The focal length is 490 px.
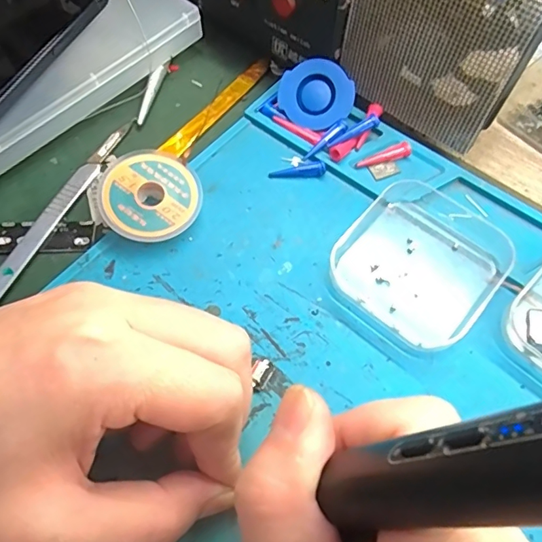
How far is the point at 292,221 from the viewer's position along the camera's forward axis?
0.23 m

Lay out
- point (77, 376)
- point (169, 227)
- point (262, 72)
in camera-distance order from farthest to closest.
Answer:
point (262, 72)
point (169, 227)
point (77, 376)

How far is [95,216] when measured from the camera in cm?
23.6

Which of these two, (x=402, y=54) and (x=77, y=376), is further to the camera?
(x=402, y=54)

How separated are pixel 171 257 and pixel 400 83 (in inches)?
5.71

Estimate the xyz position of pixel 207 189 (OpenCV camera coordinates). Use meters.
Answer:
(-0.031, -0.040, 0.241)

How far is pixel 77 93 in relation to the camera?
24.3 cm

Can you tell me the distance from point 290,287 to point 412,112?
0.392 feet

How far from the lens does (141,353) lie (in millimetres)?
137

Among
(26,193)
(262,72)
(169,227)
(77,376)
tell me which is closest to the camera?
(77,376)

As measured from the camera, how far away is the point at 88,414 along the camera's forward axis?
12.9cm

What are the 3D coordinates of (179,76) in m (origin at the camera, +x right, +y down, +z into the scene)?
(-0.052, -0.110, 0.281)

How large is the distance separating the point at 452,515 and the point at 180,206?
0.556ft

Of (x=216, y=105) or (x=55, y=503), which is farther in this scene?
(x=216, y=105)

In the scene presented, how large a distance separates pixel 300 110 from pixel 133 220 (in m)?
0.10

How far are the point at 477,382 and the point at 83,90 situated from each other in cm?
22.6

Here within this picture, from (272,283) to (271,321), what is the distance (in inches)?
0.70

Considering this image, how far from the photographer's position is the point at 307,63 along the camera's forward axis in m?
0.25

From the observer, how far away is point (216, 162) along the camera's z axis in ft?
0.82

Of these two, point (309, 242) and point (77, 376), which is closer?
point (77, 376)

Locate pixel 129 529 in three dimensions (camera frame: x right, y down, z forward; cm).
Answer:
(-4.0, 7.4, 14.1)

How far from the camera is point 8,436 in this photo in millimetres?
124

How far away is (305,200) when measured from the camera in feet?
0.79
